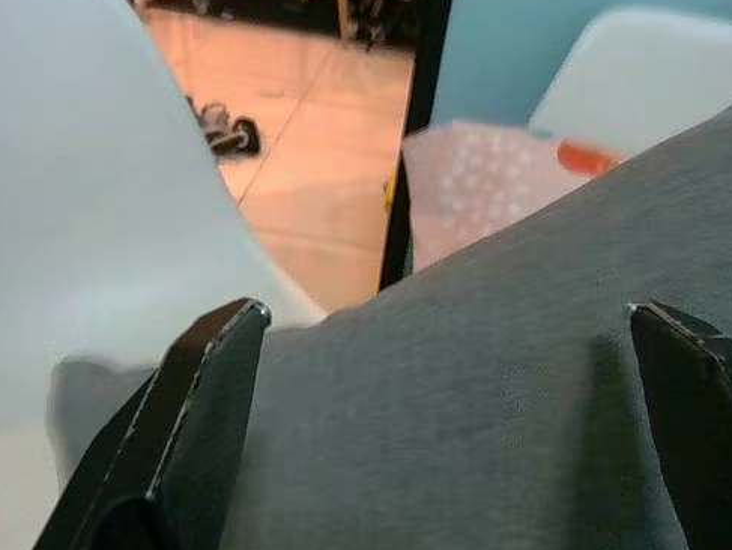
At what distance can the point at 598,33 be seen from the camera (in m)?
0.638

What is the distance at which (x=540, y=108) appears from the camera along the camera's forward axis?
65.9 cm

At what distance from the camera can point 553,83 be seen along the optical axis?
25.78 inches

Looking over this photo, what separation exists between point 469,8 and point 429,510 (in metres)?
0.653

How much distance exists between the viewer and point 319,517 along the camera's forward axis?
5.31 inches

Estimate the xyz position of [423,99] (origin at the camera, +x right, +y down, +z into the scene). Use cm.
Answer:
(7.0, -21.5, 74.1)

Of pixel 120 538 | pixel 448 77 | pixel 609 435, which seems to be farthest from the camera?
pixel 448 77

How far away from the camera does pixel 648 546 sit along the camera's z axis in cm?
10.2

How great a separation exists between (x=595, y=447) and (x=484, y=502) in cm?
2.4

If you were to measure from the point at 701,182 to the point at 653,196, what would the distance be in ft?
0.034

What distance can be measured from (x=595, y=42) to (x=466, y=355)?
2.019ft

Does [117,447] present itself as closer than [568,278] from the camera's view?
Yes

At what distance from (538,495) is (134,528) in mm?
72

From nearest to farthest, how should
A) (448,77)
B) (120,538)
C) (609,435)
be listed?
1. (120,538)
2. (609,435)
3. (448,77)

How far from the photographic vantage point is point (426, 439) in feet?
0.427

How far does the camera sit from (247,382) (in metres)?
0.102

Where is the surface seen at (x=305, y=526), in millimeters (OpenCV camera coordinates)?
(-13, 54, 135)

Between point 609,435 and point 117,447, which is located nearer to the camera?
point 117,447

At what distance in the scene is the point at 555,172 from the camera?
58.4cm

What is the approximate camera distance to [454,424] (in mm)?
128

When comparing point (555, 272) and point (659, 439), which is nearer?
point (659, 439)

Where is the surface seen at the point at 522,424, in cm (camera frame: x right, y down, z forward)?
(3.1, 2.9, 12.1)
